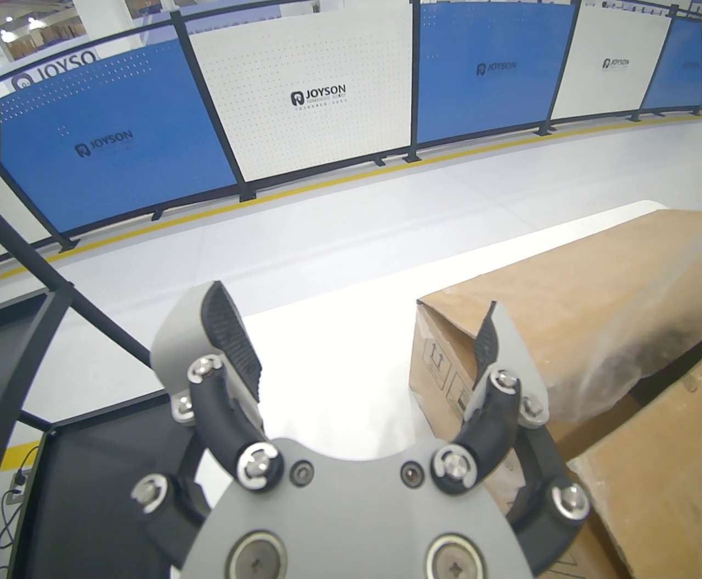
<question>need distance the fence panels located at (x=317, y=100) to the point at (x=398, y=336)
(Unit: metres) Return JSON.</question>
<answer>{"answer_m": 2.081}</answer>
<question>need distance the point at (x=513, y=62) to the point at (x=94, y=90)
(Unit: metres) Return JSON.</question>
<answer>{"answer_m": 3.004}</answer>
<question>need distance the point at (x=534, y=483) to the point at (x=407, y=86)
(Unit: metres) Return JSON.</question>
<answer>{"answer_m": 2.495}</answer>
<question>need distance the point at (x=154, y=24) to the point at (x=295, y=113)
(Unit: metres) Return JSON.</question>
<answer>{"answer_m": 0.920}</answer>
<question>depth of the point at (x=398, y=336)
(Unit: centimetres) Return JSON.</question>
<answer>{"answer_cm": 37.1}</answer>
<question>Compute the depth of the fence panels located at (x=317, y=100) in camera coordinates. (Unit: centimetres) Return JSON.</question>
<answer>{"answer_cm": 183.9}</answer>
